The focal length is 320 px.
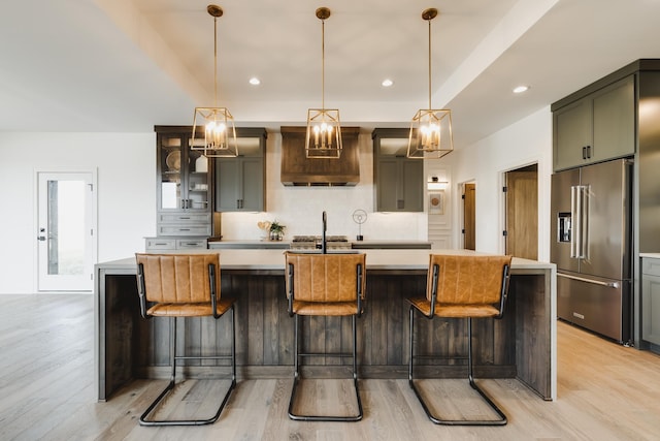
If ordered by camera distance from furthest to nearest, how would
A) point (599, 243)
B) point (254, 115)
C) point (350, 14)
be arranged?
point (254, 115) → point (599, 243) → point (350, 14)

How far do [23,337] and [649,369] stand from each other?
5.73m

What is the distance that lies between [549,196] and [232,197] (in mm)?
4351

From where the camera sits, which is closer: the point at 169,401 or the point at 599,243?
the point at 169,401

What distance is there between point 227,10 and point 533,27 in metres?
2.35

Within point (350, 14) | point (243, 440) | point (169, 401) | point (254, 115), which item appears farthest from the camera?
point (254, 115)

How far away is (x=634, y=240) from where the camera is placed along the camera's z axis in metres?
2.97

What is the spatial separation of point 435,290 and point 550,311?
0.84m

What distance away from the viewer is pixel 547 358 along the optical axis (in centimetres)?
204

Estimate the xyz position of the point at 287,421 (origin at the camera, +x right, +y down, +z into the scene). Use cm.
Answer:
(-25, 117, 185)

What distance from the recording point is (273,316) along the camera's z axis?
231 centimetres

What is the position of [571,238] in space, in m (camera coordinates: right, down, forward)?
(2.65, 0.19, 3.49)

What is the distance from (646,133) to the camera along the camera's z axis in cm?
291

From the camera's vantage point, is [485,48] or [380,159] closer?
[485,48]

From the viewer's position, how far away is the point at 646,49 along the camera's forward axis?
2.68 meters

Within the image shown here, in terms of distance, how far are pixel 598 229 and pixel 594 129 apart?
3.44ft

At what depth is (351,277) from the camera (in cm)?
185

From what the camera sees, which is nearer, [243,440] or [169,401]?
[243,440]

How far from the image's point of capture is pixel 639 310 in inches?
116

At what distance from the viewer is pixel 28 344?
120 inches

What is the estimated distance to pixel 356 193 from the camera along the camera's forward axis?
527 centimetres

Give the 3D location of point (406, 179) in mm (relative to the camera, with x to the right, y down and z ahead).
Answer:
(1199, -644, 4957)

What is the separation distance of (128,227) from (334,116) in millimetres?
3779
